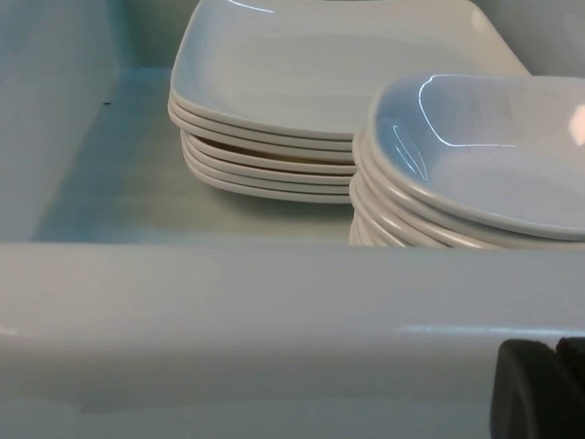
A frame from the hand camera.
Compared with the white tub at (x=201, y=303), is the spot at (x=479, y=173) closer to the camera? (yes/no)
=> No
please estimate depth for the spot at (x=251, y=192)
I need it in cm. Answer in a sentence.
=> The spot at (x=251, y=192) sits 37.8 centimeters from the camera.
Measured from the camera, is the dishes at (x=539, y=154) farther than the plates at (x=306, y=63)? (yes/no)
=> No
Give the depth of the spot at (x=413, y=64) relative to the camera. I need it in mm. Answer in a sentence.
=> From the viewpoint of this photo, the spot at (x=413, y=64) is 473 millimeters away.
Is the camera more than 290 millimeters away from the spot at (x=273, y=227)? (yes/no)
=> Yes
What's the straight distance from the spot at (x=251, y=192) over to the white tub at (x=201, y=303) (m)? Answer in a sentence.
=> Going straight from the spot at (x=251, y=192) to the white tub at (x=201, y=303) covers 0.256 meters.
